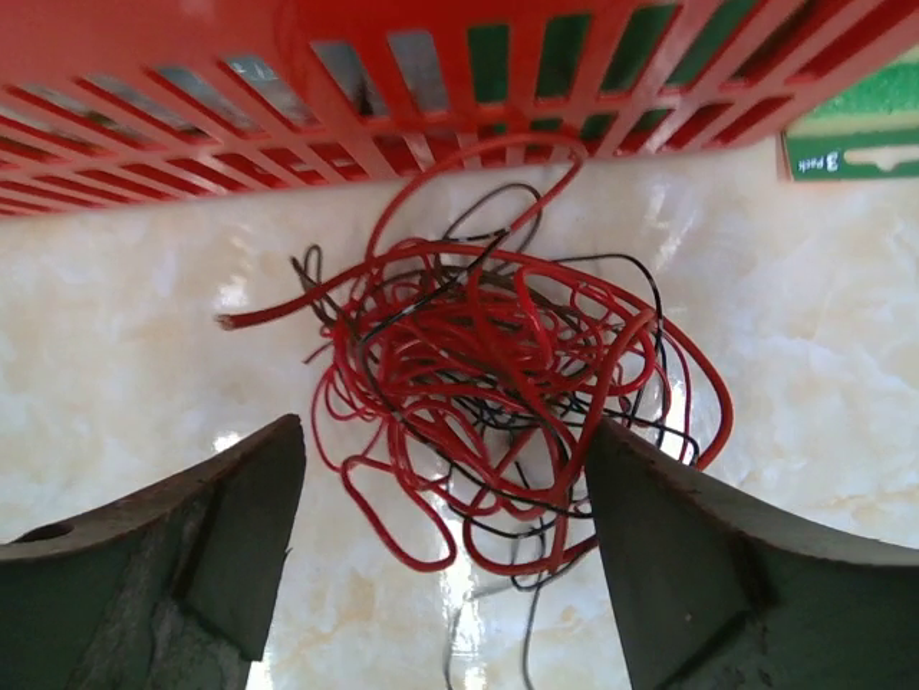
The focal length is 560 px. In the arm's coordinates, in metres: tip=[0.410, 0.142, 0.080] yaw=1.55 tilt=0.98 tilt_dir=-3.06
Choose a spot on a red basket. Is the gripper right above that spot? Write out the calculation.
Red basket: pixel (431, 43)
Spot straight below the gripper: (465, 421)
Offset right in the picture ≈ 0.003 m
Offset up in the picture ≈ 0.078 m
Picture right, in the arm's axes = (cos(yaw), sin(yaw)) = (cos(1.55), sin(1.55)) = (0.021, 1.000)
Picture up, in the arm's axes = (-sin(yaw), cos(yaw)) = (-1.000, 0.021)
Move = offset right × picture right + offset up × picture up = 0.003 × (0.021, 1.000) + 0.078 × (-1.000, 0.021) = (-0.078, 0.005) m
Goal = tip + move = (0.410, 0.142) + (-0.078, 0.005) = (0.332, 0.147) m
Length of the move = √((-0.078)² + 0.005²) = 0.078 m
Lined up (within 0.02 m)? 0.078 ≥ 0.02, so no
